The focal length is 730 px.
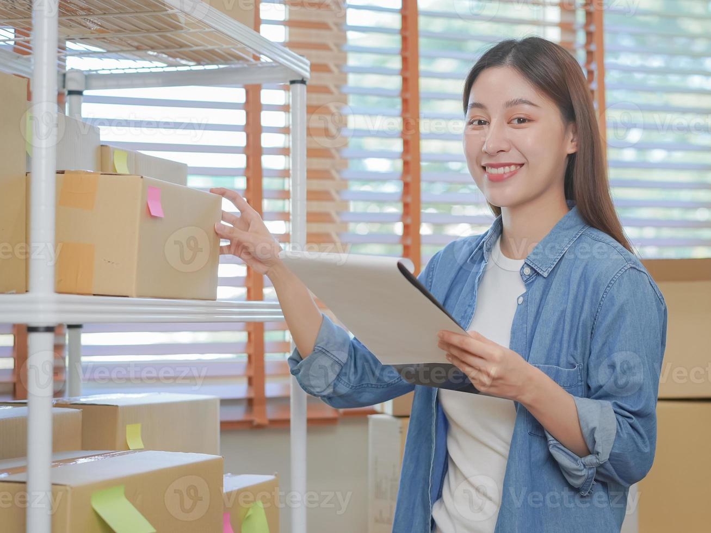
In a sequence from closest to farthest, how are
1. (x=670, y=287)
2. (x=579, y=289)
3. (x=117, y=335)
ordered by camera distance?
(x=579, y=289) → (x=670, y=287) → (x=117, y=335)

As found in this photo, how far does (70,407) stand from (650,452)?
101cm

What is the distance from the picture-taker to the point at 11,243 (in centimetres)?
104

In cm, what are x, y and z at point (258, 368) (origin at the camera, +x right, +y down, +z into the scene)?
(-29, 30, 220)

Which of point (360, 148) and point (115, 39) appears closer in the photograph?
point (115, 39)

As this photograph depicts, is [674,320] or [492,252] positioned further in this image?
[674,320]

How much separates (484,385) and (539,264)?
0.29 metres

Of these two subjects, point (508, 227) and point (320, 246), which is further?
point (320, 246)

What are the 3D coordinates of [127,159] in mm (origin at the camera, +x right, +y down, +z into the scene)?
(-419, -196, 1354)

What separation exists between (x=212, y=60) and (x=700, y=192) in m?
1.87

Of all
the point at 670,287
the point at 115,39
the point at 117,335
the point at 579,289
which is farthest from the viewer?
the point at 117,335

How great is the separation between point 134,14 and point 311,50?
1.12 meters

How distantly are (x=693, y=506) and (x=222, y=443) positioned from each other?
4.20 ft

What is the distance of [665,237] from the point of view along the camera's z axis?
2.57 meters

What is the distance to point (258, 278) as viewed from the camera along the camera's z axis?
219 centimetres

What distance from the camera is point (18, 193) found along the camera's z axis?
3.50 feet

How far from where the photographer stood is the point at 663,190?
2599 millimetres

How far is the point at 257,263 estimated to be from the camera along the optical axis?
1.36 meters

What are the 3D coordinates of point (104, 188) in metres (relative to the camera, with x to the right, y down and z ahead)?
(-0.37, -0.11, 1.09)

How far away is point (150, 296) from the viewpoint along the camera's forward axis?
45.3 inches

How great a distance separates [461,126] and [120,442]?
5.23ft

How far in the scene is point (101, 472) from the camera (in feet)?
3.39

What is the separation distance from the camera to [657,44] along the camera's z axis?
2626 mm
